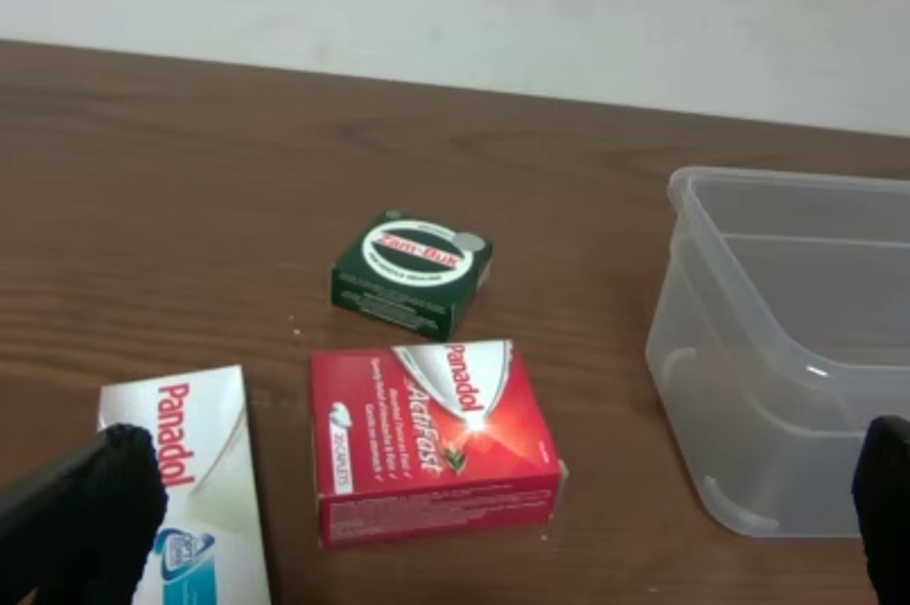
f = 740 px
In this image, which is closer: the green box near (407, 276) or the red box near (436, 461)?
the red box
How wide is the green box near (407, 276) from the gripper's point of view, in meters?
0.068 m
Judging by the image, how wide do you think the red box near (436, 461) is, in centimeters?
8.6 cm
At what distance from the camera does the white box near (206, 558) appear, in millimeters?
221 mm
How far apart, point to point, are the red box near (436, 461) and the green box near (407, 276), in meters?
0.113 m
